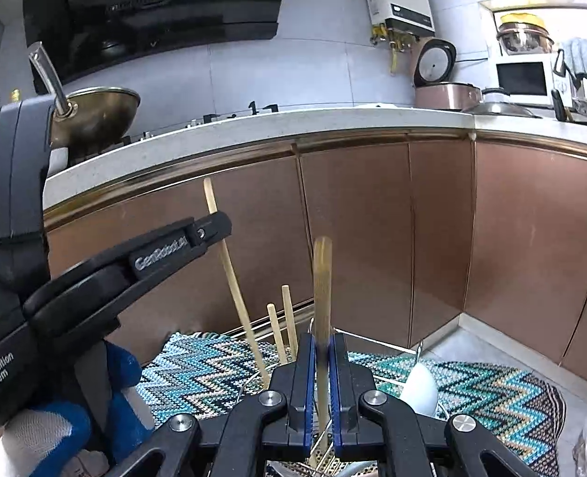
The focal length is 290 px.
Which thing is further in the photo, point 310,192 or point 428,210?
point 428,210

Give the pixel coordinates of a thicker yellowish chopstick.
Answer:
[323, 286]

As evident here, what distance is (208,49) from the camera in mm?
852

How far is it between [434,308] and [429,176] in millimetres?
437

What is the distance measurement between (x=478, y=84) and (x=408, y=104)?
39.1 centimetres

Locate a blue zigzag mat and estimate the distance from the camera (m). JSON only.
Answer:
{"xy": [203, 379], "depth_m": 0.368}

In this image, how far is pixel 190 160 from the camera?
428 mm

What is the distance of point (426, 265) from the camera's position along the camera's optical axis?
2.469 ft

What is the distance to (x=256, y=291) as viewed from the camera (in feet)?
1.775

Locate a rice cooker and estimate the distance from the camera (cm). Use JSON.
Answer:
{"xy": [445, 86], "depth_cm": 99.8}

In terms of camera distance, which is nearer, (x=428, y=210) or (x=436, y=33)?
(x=428, y=210)

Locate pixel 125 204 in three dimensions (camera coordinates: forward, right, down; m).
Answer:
(0.399, -0.267, -0.060)

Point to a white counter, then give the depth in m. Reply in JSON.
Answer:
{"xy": [268, 124], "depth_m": 0.461}

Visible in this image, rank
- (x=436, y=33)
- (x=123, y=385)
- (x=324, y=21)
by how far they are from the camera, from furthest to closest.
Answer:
(x=436, y=33) > (x=324, y=21) > (x=123, y=385)

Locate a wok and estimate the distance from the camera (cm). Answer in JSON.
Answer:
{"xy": [96, 114], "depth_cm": 47.8}

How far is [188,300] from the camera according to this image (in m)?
0.485

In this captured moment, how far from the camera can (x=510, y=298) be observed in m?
0.721

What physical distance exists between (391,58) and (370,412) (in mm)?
1506

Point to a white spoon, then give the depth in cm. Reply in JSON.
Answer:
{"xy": [419, 391], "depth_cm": 11.9}

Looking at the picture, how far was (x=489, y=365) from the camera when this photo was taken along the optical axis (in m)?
0.282

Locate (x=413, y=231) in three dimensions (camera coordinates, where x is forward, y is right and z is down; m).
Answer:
(0.691, 0.306, -0.021)

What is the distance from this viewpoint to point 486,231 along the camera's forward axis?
0.768 meters

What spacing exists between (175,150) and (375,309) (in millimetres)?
585
